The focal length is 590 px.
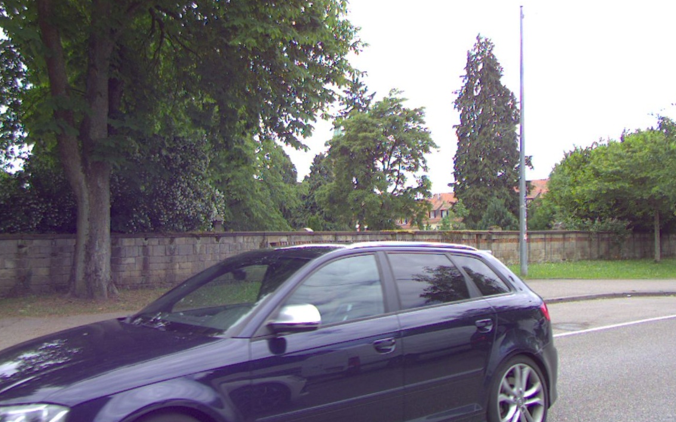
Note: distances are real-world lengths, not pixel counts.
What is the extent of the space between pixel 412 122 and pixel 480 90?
6.75 m

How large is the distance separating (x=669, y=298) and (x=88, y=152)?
43.0 ft

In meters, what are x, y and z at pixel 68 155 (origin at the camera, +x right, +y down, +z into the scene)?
(-5.54, -1.10, 11.48)

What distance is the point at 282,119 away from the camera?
15.3 meters

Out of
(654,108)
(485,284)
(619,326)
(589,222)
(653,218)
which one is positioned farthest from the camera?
(589,222)

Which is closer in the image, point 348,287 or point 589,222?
point 348,287

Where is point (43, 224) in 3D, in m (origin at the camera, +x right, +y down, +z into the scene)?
(-7.19, 0.31, 13.51)

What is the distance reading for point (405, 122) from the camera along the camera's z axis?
5680 centimetres

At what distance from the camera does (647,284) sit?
54.6ft

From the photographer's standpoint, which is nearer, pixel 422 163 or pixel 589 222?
pixel 589 222

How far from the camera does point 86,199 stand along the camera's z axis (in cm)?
1167

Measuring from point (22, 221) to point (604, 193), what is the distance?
79.3ft

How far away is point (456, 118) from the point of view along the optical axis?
193 feet

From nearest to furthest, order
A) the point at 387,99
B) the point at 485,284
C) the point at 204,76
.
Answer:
the point at 485,284, the point at 204,76, the point at 387,99

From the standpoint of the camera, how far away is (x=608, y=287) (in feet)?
52.2

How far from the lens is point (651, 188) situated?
77.9ft

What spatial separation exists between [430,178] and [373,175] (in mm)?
10602

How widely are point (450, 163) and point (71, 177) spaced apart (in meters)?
50.1

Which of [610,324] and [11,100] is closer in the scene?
[610,324]

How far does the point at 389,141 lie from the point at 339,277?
53793 mm

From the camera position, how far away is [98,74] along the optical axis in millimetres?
12059

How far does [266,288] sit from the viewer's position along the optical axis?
4771mm

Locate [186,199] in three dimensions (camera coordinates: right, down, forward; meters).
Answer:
(-4.01, -0.29, 15.09)
